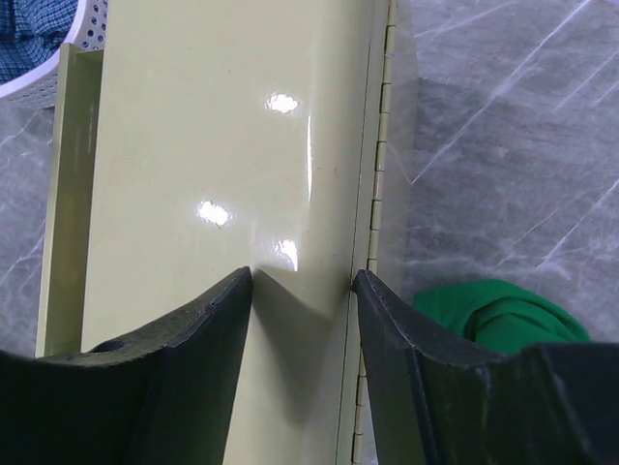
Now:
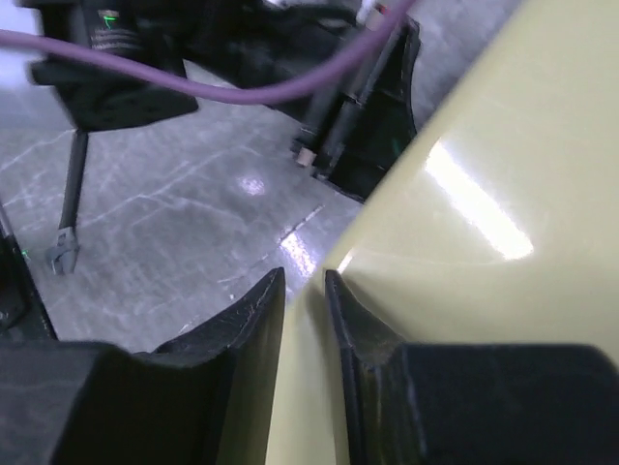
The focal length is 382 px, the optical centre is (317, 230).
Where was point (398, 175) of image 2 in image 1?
moved
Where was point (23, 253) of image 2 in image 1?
out of view
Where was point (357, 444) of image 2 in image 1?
on the gripper
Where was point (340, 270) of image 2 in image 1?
moved
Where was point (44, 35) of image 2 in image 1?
out of view
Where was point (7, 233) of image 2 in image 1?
out of view
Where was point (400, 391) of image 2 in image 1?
on the gripper
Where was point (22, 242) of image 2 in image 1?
out of view
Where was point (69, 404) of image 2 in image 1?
on the gripper
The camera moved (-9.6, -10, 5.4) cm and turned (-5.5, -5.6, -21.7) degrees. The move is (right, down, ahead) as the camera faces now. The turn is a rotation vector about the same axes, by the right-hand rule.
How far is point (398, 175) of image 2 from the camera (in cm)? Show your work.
In image 1: it moved, so can't triangulate
Depth ≈ 13.8 cm
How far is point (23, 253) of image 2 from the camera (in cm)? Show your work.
In image 1: out of view, so can't triangulate
Depth ≈ 52.9 cm
